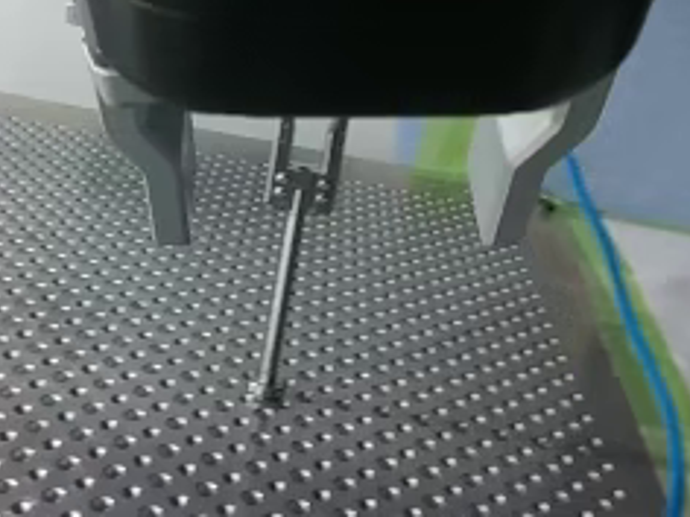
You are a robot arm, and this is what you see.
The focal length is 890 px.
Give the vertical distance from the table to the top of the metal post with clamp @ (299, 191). Approximately 0.123 m
